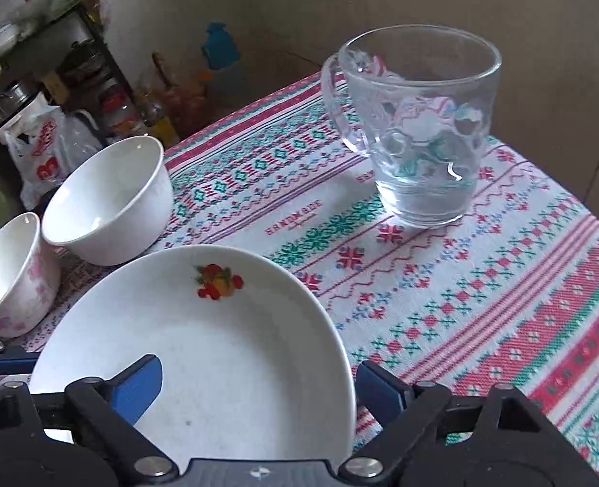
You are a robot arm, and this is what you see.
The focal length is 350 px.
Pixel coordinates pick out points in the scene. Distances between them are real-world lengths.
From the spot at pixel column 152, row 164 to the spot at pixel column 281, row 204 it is 9.9 centimeters.
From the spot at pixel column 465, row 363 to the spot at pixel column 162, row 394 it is 14.6 centimeters.
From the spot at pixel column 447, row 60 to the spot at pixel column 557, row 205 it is 11.5 centimeters.
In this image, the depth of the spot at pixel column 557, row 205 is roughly 18.7 centimeters.
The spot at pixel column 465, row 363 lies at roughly 14.8 centimeters from the camera.
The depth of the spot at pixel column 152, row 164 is 24.1 centimeters.
